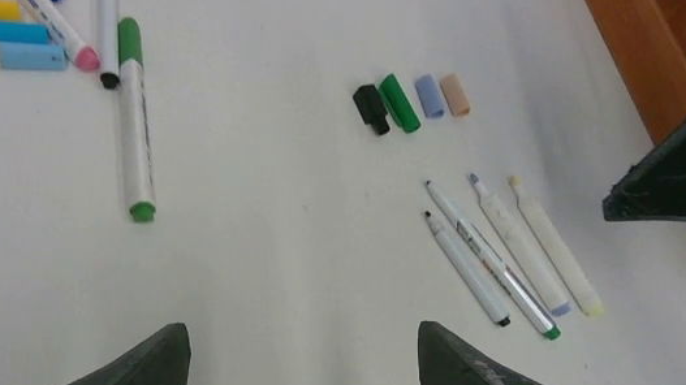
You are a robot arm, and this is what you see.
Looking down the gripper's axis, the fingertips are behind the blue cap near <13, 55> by 16.4 centimeters.
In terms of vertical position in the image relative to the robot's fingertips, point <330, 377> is further down.
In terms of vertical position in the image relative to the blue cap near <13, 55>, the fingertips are further down.
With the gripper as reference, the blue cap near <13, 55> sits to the left.
